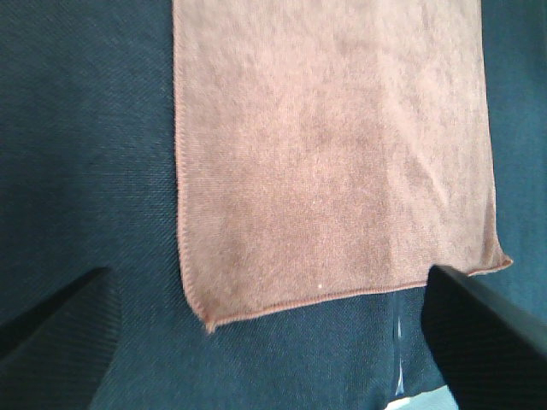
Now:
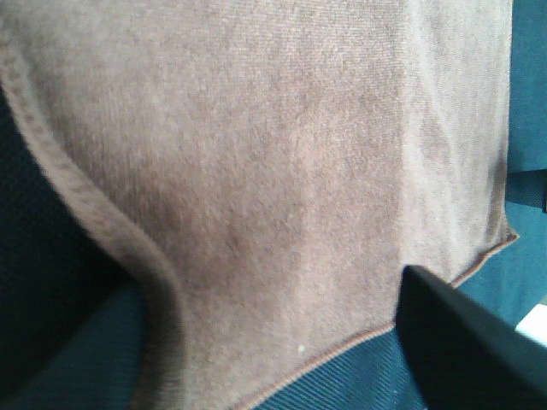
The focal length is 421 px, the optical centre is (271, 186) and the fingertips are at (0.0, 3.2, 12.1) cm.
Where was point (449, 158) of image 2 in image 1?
[432, 188]
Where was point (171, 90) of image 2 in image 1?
[248, 126]
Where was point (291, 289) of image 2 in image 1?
[312, 247]
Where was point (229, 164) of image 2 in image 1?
[275, 166]
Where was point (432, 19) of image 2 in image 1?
[411, 97]
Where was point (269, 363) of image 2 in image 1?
[298, 286]
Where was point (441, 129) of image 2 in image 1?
[422, 166]
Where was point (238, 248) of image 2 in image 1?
[277, 211]
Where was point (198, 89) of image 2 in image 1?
[262, 126]
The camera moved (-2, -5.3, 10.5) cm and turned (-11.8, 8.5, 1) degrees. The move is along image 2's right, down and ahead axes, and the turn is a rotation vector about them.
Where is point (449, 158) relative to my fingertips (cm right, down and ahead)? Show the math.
Same point in image 1: (432, 188)
Lens distortion: small
Without the rotation = (432, 188) rotated by (11.8, -8.5, -1) degrees = (365, 100)
Parallax in x = 365 − 449 = -84 px
Pixels from centre = 365 − 271 = 94 px
Depth = (focal length × move right − pixels from centre × move ahead) ÷ parallax = (421 × (-2) − 94 × 10.5) ÷ (-84) = (-842 − 987) ÷ (-84) = -1829 ÷ (-84) = 21.8 cm
Right of the camera = (x − centre x) × depth ÷ focal length = (449 − 271) × 21.8 ÷ 421 = 9.2 cm
Down from the camera = (y − centre y) × depth ÷ focal length = (158 − 186) × 21.8 ÷ 421 = -1.4 cm
From the fingertips = (right, down, depth) − fingertips = (9.2, -1.4, 21.8) − (0.0, 3.2, 12.1) = (9.2, -4.6, 9.7) cm
Would the fingertips close on that exact spot? no
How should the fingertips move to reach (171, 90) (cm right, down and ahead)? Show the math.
Same point in image 1: (248, 126)
Lens distortion: small
Without the rotation = (248, 126) rotated by (11.8, -8.5, -1) degrees = (179, 32)
Parallax in y = 32 − 90 = -58 px
Pixels from centre = 32 − 186 = -154 px
Depth = (focal length × move down − pixels from centre × move ahead) ÷ parallax = (421 × (-5.3) − (-154) × 10.5) ÷ (-58) = (-2231.3 − (-1617)) ÷ (-58) = -614.3 ÷ (-58) = 10.6 cm
Right of the camera = (x − centre x) × depth ÷ focal length = (171 − 271) × 10.6 ÷ 421 = -2.5 cm
Down from the camera = (y − centre y) × depth ÷ focal length = (90 − 186) × 10.6 ÷ 421 = -2.4 cm
From the fingertips = (right, down, depth) − fingertips = (-2.5, -2.4, 10.6) − (0.0, 3.2, 12.1) = (-2.5, -5.6, -1.5) cm
Would the fingertips close on that exact spot? no
